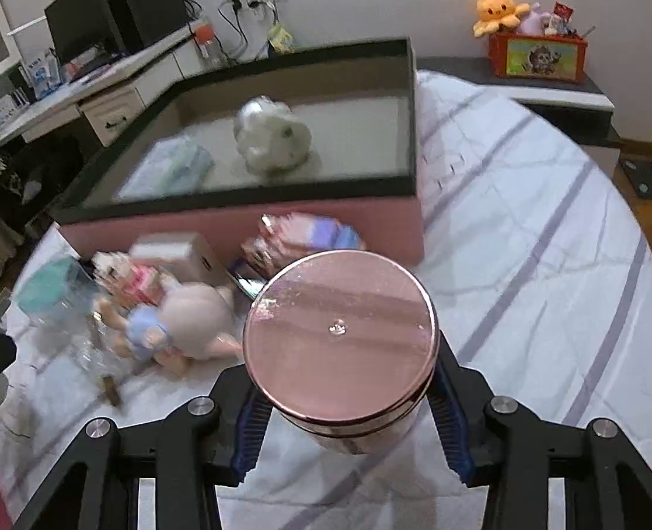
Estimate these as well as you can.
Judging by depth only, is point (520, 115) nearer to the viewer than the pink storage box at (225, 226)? no
